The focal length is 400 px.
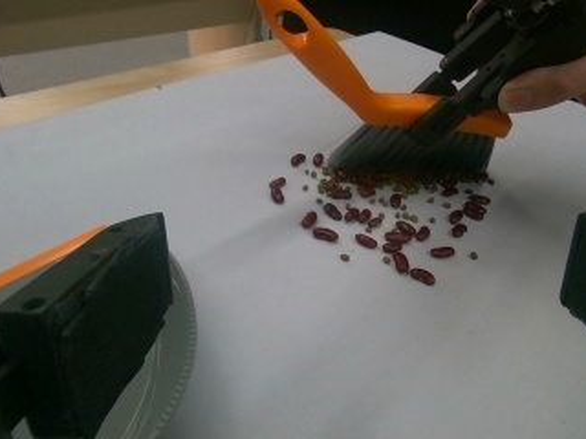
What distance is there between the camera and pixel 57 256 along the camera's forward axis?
0.239 m

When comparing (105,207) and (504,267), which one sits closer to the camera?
(504,267)

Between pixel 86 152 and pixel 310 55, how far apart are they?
0.654 ft

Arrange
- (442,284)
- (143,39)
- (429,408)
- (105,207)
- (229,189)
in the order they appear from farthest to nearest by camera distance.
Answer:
1. (143,39)
2. (229,189)
3. (105,207)
4. (442,284)
5. (429,408)

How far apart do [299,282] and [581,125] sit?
0.416m

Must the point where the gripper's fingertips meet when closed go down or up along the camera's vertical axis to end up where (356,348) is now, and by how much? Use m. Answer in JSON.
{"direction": "down", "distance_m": 0.060}

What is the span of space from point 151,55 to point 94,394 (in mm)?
1665

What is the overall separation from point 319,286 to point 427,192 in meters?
0.136

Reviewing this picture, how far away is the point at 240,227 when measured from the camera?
271 mm

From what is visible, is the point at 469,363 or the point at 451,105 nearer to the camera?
the point at 469,363

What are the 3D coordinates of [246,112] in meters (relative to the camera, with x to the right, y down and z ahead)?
(-0.045, -0.106, 0.398)

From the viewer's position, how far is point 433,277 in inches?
9.49

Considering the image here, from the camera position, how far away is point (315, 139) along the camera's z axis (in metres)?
0.366

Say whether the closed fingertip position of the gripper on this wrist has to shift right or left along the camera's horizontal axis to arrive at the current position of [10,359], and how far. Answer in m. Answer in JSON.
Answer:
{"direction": "left", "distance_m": 0.058}

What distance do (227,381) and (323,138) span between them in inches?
9.53

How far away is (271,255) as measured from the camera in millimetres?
253

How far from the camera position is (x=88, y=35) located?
4.465 feet

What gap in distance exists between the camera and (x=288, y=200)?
11.63 inches

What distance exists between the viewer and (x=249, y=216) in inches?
11.02

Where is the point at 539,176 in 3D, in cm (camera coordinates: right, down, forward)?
(22.5, -3.9, 34.5)

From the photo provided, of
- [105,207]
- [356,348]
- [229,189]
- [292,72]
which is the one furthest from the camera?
[292,72]

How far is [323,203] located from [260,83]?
0.727 feet

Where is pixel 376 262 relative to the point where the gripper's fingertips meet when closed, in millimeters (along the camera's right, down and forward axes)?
(35, 20, 141)

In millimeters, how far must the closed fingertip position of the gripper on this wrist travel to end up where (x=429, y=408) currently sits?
118

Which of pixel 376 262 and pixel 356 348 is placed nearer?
pixel 356 348

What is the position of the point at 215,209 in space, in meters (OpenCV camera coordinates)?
(-0.054, -0.007, 0.283)

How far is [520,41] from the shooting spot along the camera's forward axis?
0.215 meters
